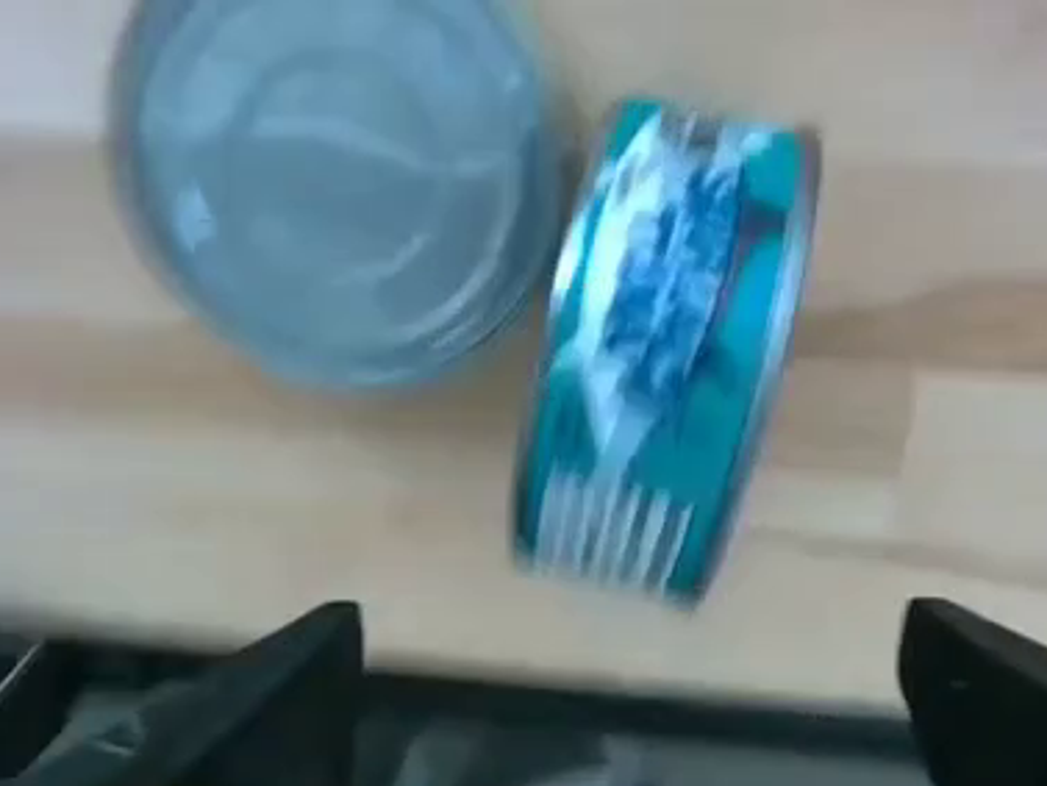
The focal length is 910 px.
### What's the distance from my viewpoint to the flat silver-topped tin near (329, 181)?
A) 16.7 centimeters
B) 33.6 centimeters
A) 16.7 centimeters

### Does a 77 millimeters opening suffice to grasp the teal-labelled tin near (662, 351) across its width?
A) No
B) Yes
B) Yes

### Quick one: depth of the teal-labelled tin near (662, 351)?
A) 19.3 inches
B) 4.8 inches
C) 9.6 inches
B) 4.8 inches

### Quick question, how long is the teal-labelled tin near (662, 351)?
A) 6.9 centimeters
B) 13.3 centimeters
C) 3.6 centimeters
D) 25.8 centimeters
A) 6.9 centimeters

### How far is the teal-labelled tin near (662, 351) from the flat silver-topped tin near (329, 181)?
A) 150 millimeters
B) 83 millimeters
B) 83 millimeters

